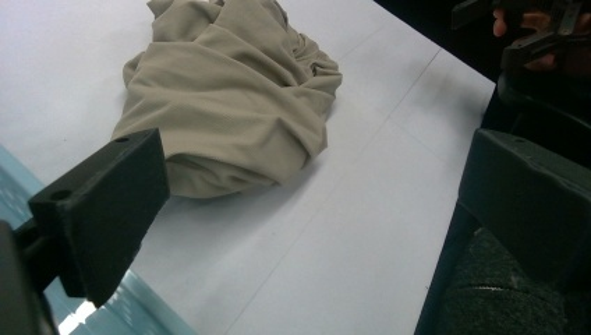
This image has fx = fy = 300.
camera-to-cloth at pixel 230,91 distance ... 20.9 centimeters
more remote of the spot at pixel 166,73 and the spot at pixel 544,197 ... the spot at pixel 166,73
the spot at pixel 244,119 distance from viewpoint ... 18.7 centimeters
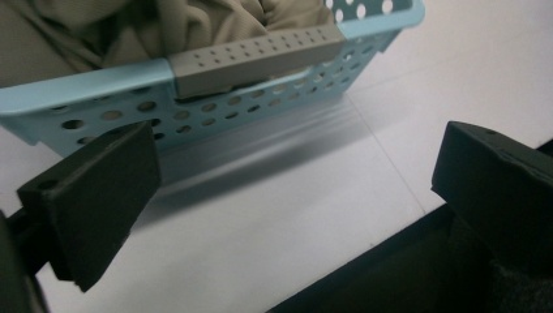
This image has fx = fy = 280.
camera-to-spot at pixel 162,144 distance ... 16.6 centimeters
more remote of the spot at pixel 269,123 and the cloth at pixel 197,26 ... the spot at pixel 269,123
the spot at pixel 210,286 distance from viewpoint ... 14.7 centimeters
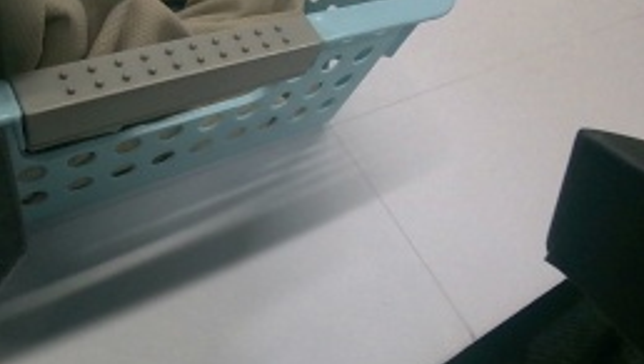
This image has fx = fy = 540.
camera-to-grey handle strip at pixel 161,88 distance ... 12.2 centimeters
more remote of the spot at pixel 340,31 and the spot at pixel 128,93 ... the spot at pixel 340,31
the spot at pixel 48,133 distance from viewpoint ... 11.2 centimeters
